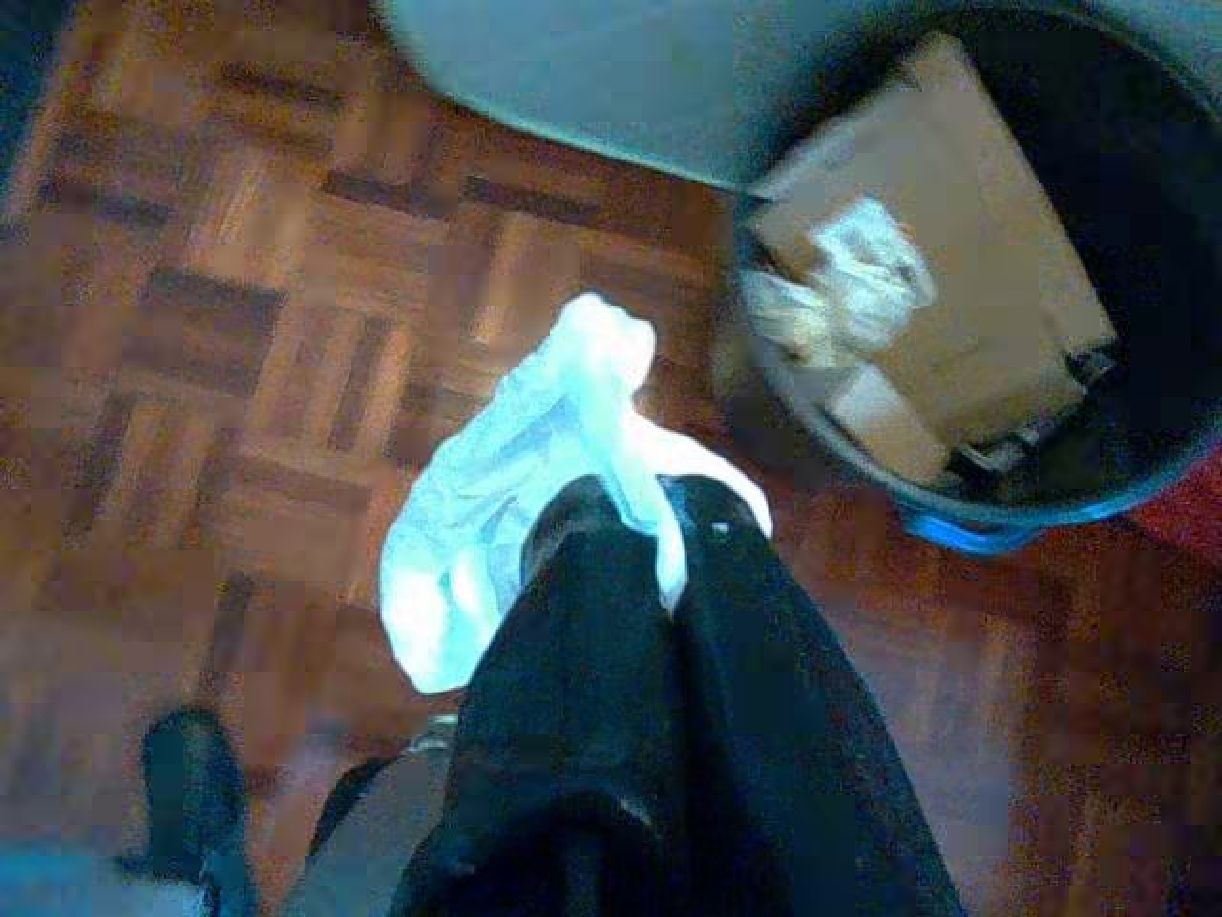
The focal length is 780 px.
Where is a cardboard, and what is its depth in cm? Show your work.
Location: (927, 148)
Edge pixels: (841, 119), (1074, 404)
Span in the image = sqrt((1074 - 841)^2 + (404 - 119)^2) = 368 px
True span: about 23.5 cm
Distance = focal length * true span / span in the image = 780 * 23.5 / 368 = 49.8 cm
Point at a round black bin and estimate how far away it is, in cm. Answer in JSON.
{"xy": [1117, 132], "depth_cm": 45.9}
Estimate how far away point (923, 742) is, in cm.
67.1
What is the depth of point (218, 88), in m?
0.710
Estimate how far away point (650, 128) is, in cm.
64.2
